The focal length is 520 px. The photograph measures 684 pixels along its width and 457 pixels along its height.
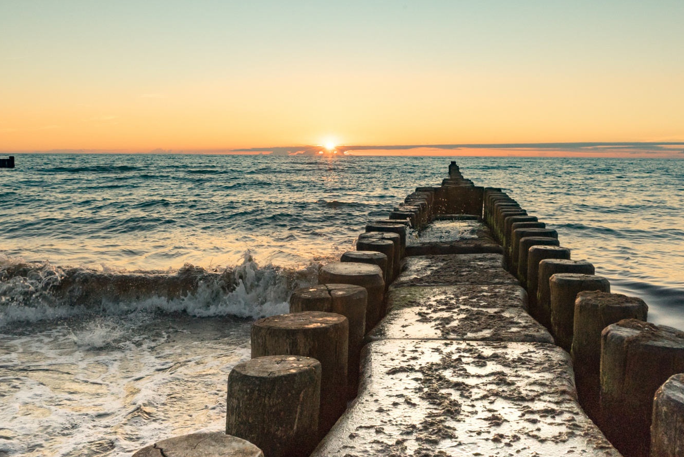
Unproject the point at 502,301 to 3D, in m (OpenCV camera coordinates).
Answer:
(1.19, 0.54, 3.92)

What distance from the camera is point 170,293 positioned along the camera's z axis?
802 cm

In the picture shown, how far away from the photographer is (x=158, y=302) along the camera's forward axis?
783 centimetres

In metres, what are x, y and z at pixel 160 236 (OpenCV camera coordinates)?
(-4.94, 0.22, 14.06)

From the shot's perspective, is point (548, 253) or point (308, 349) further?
point (548, 253)

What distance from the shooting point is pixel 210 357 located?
5739 millimetres

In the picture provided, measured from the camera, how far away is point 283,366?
6.68 ft

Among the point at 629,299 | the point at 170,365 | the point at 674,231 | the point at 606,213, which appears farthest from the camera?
the point at 606,213

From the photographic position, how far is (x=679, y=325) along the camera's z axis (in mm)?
7037

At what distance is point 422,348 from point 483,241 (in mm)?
3828

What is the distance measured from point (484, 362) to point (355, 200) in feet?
73.5

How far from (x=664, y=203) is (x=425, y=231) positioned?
20.7m

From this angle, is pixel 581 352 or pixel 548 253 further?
pixel 548 253

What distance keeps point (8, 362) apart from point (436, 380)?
499 centimetres

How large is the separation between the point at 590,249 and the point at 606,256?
972 mm

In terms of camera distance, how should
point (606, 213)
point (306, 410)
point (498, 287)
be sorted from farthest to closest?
1. point (606, 213)
2. point (498, 287)
3. point (306, 410)

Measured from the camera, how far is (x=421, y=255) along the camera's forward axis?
19.7 feet

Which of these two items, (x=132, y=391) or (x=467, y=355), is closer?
(x=467, y=355)

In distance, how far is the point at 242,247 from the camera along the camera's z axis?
42.1 feet

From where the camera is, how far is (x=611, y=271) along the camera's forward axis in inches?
408

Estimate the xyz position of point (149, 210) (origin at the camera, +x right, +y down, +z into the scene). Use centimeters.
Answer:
(-731, -68, 1961)

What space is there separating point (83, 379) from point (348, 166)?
248 feet

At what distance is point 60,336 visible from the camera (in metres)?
6.49
